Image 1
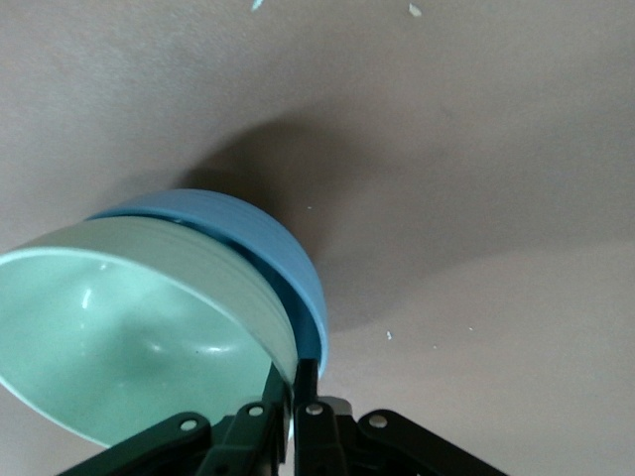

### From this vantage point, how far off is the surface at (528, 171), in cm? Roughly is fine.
17cm

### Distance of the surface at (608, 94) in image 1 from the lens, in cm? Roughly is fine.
14cm

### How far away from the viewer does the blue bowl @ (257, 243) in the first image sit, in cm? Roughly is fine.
14cm

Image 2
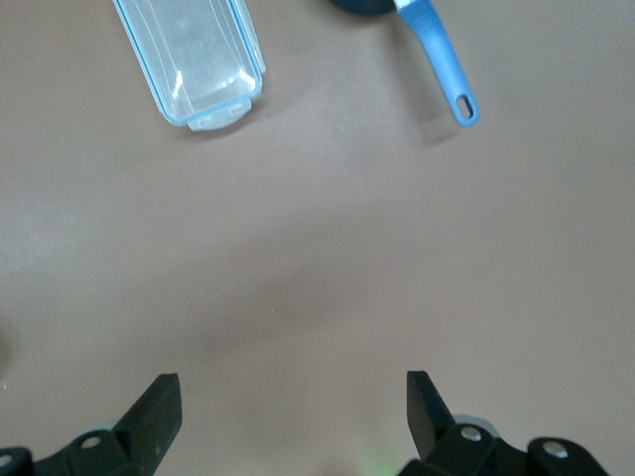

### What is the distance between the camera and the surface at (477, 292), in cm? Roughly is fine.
59cm

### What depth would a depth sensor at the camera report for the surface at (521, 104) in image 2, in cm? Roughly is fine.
54cm

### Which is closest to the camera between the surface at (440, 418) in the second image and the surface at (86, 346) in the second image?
the surface at (440, 418) in the second image

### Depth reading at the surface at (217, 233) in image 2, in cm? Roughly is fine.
57cm

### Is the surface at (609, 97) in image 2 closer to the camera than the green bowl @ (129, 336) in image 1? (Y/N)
N

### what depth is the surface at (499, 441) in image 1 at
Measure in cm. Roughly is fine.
29cm

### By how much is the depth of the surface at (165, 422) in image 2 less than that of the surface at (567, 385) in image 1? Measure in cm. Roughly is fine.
10cm

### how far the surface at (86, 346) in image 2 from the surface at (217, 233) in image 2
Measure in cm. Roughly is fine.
28cm

